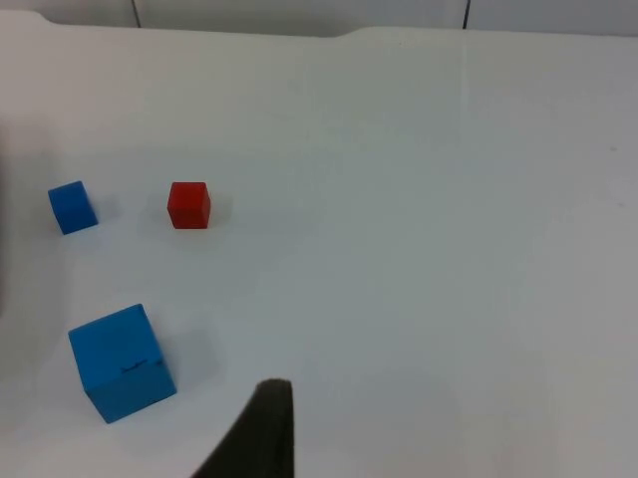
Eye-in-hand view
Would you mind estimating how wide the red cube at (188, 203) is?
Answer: Close to 36 millimetres.
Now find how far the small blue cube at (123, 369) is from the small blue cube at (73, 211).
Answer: About 185 millimetres, straight-line.
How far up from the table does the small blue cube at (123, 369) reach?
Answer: It's 47 millimetres tall.
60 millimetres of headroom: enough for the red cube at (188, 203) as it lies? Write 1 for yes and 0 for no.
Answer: 1
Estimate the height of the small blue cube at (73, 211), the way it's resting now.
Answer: It stands 29 millimetres high.
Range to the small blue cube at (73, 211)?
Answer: Close to 508 millimetres.
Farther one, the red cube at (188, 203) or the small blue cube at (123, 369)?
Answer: It would be the red cube.
